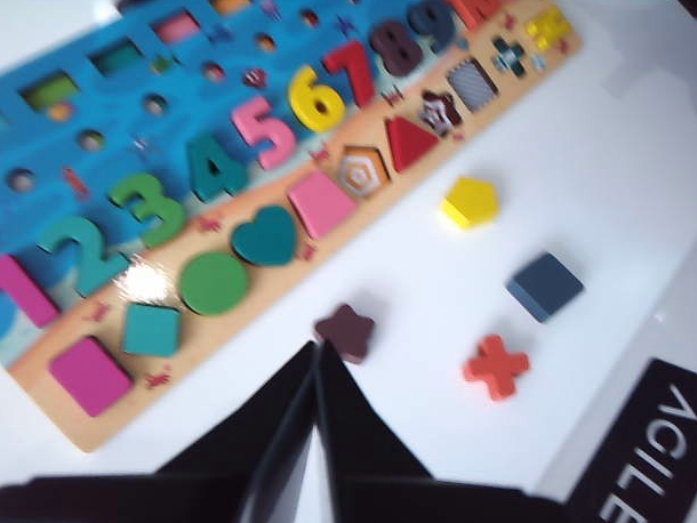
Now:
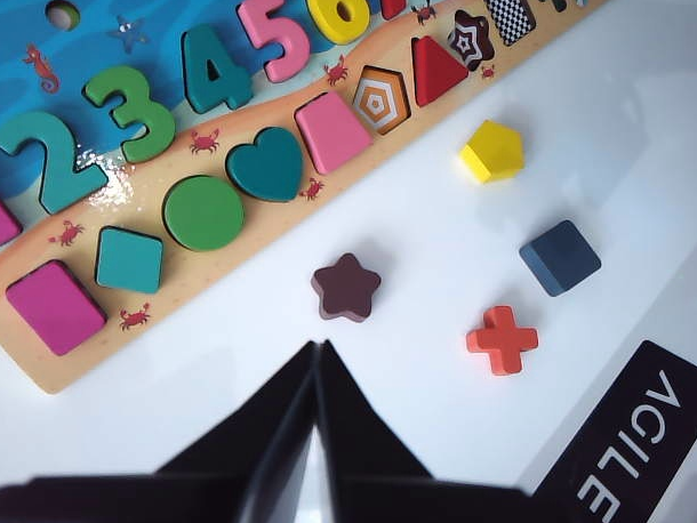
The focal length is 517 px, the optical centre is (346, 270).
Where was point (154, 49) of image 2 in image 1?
[165, 157]
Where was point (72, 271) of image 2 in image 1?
[103, 343]
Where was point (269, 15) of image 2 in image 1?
[258, 118]
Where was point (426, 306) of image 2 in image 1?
[422, 345]
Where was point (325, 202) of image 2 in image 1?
[319, 263]
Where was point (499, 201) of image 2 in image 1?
[481, 244]
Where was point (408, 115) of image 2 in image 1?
[389, 181]
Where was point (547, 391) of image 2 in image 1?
[550, 414]
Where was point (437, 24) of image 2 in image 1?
[406, 105]
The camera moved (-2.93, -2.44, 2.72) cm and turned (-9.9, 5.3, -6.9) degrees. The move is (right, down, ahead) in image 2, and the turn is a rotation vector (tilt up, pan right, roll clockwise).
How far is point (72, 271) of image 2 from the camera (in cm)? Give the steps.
In image 1: (103, 343)
Lens distortion: small
Without the rotation = (103, 343) rotated by (9.9, -5.3, 6.9) degrees = (41, 221)
Shift in y = 221 - 271 = -50 px
Pixels from centre = 221 - 270 = -49 px
Depth = (focal length * move down - pixels from centre * move ahead) / shift = (517 * (-2.44) - (-49) * 2.72) / (-50) = (-1261.48 - (-133.28)) / (-50) = -1128.2 / (-50) = 22.6 cm
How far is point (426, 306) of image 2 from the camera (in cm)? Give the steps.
In image 1: (422, 345)
Lens distortion: small
Without the rotation = (422, 345) rotated by (9.9, -5.3, 6.9) degrees = (369, 261)
Shift in x = 369 - 426 = -57 px
Pixels from centre = 369 - 346 = 23 px
Depth = (focal length * move right - pixels from centre * move ahead) / shift = (517 * (-2.93) - 23 * 2.72) / (-57) = (-1514.81 - 62.56) / (-57) = -1577.37 / (-57) = 27.7 cm
